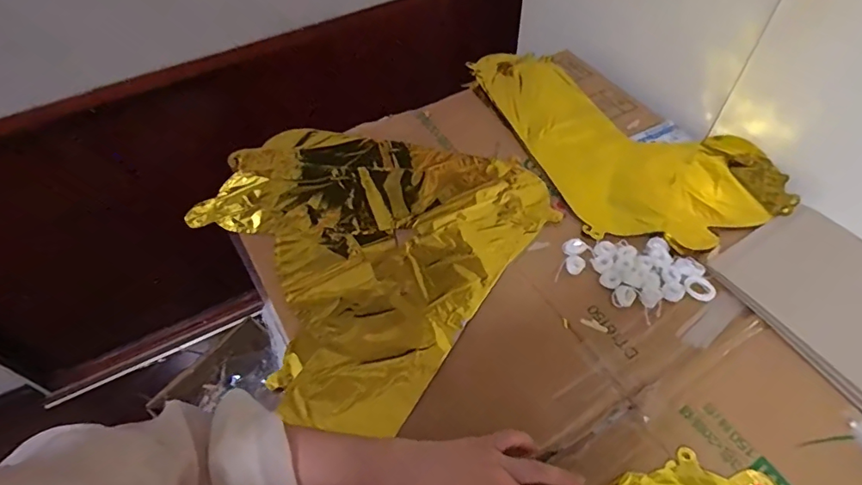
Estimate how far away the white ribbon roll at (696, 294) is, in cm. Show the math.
Edges: (684, 289), (715, 289)
Actual span ≈ 3.2 cm
Span in pixels = 715 - 684 = 31 px
Focal length ≈ 490 px
Depth = focal length * actual span / span in pixels = 490 * 3.2 / 31 = 50.6 cm
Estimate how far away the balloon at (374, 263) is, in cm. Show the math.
Edges: (495, 158), (290, 425)
Actual span ≈ 38.9 cm
Span in pixels = sqrt((495 - 290)^2 + (425 - 158)^2) = 337 px
Depth = focal length * actual span / span in pixels = 490 * 38.9 / 337 = 56.6 cm
